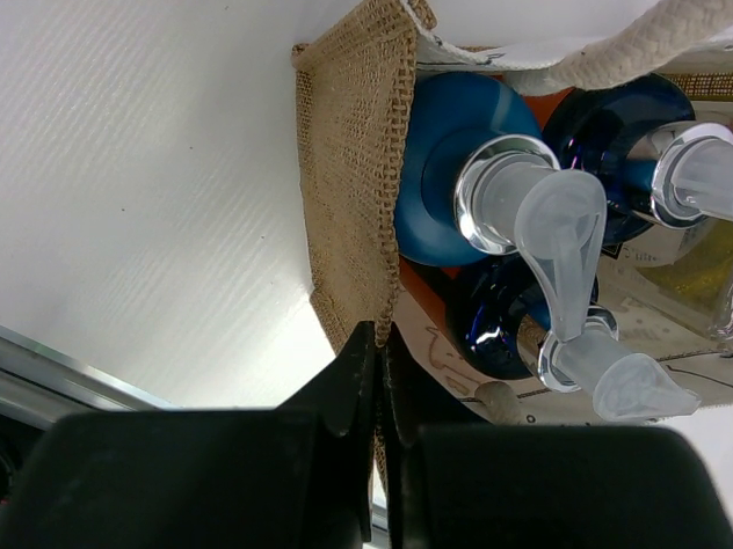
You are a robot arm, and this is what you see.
distance from camera to the point at (701, 287) ... 14.6 centimeters.
the point at (397, 409) to the point at (284, 199) dist ... 19.9 centimeters.
the point at (397, 409) vs the point at (303, 177) nearer ... The point at (397, 409).
viewer distance to the point at (37, 196) ... 22.9 centimeters.
